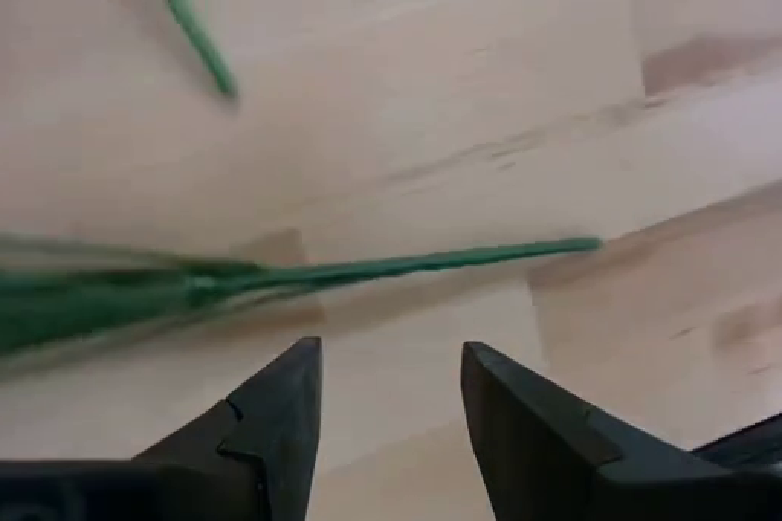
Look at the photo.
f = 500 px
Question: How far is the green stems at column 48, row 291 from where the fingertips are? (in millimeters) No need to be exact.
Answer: 99 millimeters

